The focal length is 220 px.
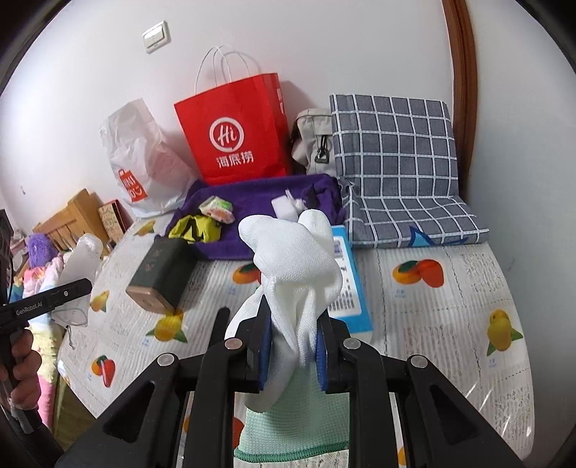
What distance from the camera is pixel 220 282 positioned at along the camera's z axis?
1.127 ft

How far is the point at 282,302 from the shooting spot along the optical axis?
0.099m

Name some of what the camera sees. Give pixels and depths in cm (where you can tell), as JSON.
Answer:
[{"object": "checked cushion", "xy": [396, 161], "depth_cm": 37.8}, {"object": "green cuff", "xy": [294, 429], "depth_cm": 8.4}, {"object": "mesh sleeve", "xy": [81, 266]}]

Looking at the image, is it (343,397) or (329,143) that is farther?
(329,143)

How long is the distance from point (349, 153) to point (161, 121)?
569mm

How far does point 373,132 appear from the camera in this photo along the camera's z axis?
359 mm

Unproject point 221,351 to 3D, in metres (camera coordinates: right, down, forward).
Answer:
(-0.025, 0.038, 0.069)

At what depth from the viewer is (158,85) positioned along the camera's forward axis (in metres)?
0.434

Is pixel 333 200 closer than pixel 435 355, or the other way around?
pixel 435 355

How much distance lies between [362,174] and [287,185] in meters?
0.172

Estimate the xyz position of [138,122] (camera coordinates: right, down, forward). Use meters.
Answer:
(-0.356, -0.282, 0.360)

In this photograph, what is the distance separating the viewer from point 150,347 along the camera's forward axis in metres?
0.266

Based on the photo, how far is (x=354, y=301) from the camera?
0.219 meters

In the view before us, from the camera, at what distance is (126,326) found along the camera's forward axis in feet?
0.974

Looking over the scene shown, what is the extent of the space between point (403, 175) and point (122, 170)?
653 mm

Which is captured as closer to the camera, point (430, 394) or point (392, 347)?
point (430, 394)

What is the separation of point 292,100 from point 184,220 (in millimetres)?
394

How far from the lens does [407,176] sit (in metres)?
0.384
